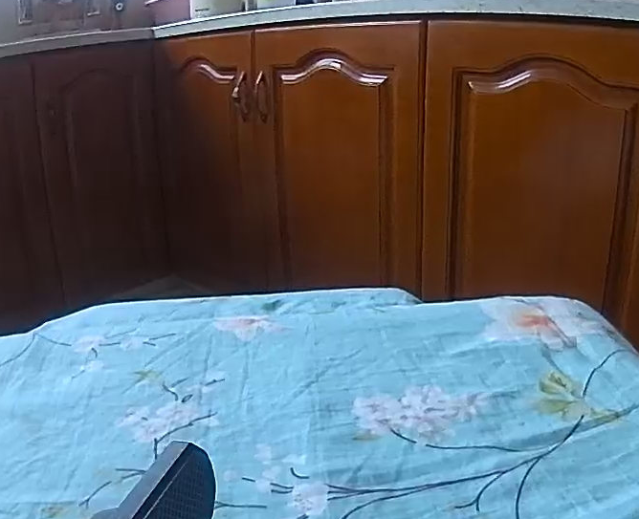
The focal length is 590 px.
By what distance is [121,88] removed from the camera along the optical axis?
1.399 metres

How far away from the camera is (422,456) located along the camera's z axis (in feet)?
0.984

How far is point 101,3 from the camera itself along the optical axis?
63.25 inches

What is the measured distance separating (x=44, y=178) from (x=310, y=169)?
26.37 inches

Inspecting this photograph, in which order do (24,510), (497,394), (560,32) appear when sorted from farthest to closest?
(560,32), (497,394), (24,510)

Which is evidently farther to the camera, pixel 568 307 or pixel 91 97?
pixel 91 97

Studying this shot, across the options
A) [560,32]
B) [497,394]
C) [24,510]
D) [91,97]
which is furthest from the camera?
[91,97]

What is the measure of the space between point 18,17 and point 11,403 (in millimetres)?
1482

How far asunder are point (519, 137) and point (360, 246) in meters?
0.395

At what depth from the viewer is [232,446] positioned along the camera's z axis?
1.060 feet

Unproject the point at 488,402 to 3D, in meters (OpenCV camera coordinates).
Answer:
(0.100, 0.087, 0.341)

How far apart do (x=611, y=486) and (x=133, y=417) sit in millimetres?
279

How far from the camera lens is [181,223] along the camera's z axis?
1.532 m

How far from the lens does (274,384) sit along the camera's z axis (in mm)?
381

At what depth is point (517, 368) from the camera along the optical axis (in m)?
0.372

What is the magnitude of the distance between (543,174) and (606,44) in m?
0.217

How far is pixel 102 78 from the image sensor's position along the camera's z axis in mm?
1357

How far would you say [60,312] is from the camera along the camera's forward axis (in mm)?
1410

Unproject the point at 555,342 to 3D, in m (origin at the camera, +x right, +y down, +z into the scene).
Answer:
(0.166, 0.060, 0.396)

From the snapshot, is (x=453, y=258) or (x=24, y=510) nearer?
(x=24, y=510)

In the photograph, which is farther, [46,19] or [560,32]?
[46,19]

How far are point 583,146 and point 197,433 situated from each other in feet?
2.198

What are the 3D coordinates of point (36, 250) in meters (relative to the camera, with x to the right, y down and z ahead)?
(-0.699, -0.022, 1.336)
